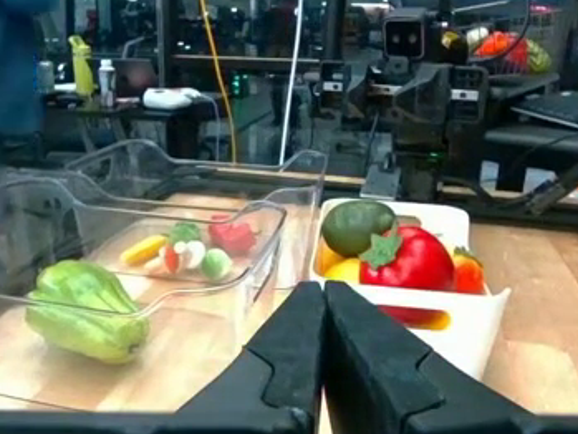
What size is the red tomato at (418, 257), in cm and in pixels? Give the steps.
Physical size ≈ 5.9 cm
Endpoints: (365, 253), (451, 260)
Size in the image = sqrt((451 - 365)^2 + (260 - 253)^2) = 86 px
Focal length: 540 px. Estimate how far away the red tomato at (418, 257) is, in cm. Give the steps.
Distance = focal length * physical size / size in the image = 540 * 5.9 / 86 = 37.0 cm
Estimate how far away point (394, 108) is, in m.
0.545
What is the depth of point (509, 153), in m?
1.002
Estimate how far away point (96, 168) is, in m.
0.611
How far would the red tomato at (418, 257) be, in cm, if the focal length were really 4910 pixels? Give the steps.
Distance = focal length * physical size / size in the image = 4910 * 5.9 / 86 = 336.8 cm
